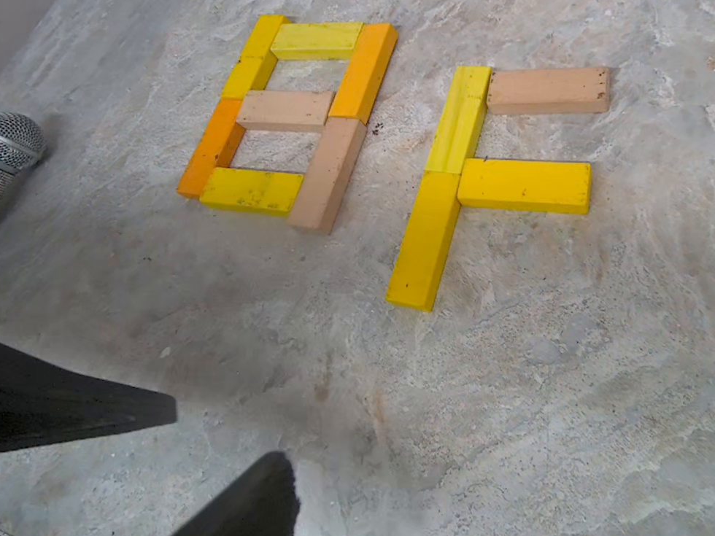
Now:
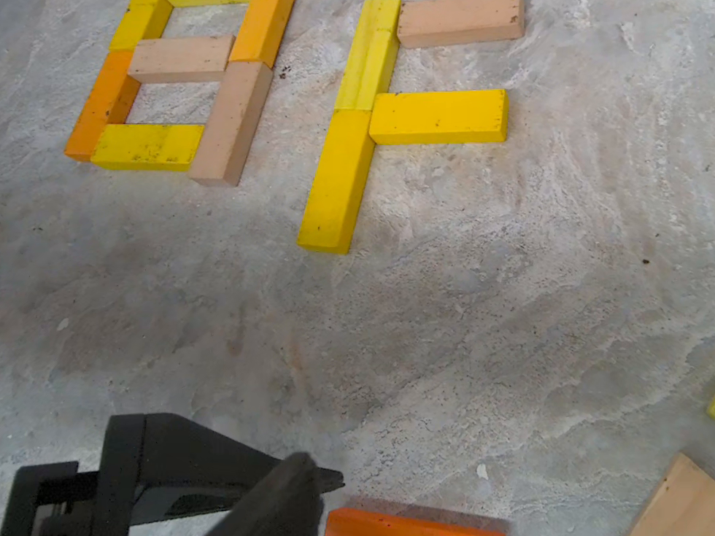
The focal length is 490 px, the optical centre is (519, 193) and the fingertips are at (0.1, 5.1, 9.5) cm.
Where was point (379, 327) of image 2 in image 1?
[459, 388]
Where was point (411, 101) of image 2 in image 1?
[498, 168]
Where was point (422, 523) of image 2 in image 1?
out of view
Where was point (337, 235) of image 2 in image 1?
[424, 293]
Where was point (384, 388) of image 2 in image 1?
[462, 451]
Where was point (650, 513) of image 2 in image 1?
out of view
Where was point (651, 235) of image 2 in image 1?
out of view
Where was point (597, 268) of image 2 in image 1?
[679, 351]
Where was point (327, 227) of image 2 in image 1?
[415, 285]
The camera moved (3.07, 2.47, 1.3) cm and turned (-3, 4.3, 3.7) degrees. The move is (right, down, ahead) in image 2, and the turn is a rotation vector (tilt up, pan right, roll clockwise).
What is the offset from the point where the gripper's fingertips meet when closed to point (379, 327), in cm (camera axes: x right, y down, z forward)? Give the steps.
Match in image 1: (459, 388)
Lens distortion: small
Corrected for the turn = (459, 388) rotated by (3, -4.3, -3.7) degrees = (435, 365)
Parallax in x = 435 - 379 = 56 px
Pixels from centre = 435 - 519 = -84 px
Depth = (focal length × move right - pixels from centre × move ahead) / parallax = (490 × 3.07 - (-84) × 1.3) / 56 = (1504.3 - (-109.2)) / 56 = 1613.5 / 56 = 28.8 cm
Right of the camera ≈ -8.2 cm
Down from the camera ≈ 7.3 cm
Offset = (right, down, depth) - fingertips = (-8.2, 7.3, 28.8) - (0.1, 5.1, 9.5) = (-8.3, 2.2, 19.3) cm
Would closing now pinch that exact spot? no
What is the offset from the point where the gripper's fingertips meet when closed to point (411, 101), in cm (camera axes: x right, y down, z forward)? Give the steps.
Match in image 1: (498, 168)
Lens distortion: small
Corrected for the turn = (498, 168) rotated by (3, -4.3, -3.7) degrees = (458, 145)
Parallax in x = 458 - 411 = 47 px
Pixels from centre = 458 - 519 = -61 px
Depth = (focal length × move right - pixels from centre × move ahead) / parallax = (490 × 3.07 - (-61) × 1.3) / 47 = (1504.3 - (-79.3)) / 47 = 1583.6 / 47 = 33.7 cm
Right of the camera ≈ -7.4 cm
Down from the camera ≈ -5.9 cm
Offset = (right, down, depth) - fingertips = (-7.4, -5.9, 33.7) - (0.1, 5.1, 9.5) = (-7.5, -11.0, 24.2) cm
Would closing now pinch that exact spot? no
